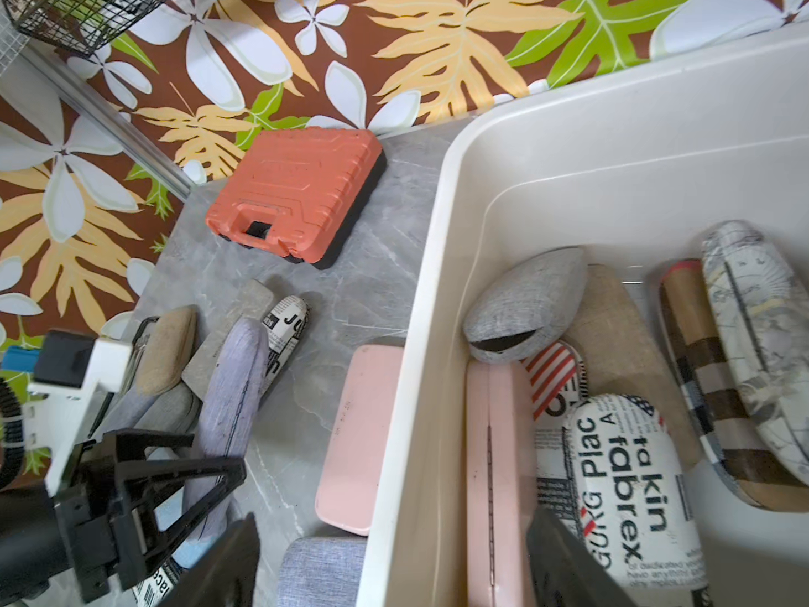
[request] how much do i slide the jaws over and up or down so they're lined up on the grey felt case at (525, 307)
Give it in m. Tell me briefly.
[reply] The move is 0.076m right and 0.008m up.
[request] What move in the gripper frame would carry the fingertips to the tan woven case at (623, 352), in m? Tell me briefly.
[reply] Move 0.176m right, 0.050m down and 0.176m forward.
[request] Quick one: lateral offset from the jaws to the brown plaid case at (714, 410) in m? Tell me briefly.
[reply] Roughly 0.204m right for the brown plaid case at (714, 410).
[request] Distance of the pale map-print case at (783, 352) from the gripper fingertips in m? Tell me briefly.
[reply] My estimate: 0.226m.
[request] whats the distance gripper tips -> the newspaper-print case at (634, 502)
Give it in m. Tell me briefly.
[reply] 0.192m in a straight line.
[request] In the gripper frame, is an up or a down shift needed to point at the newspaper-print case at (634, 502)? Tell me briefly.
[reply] Shift down.
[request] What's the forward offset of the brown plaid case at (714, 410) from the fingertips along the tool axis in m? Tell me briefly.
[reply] Around 0.123m forward.
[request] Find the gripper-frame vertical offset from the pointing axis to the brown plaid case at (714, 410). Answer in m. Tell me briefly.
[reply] Shift 0.057m down.
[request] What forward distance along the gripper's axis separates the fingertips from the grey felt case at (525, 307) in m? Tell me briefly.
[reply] Estimated 0.122m.
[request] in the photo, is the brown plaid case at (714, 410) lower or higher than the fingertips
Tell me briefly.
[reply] The brown plaid case at (714, 410) is higher in the photo.
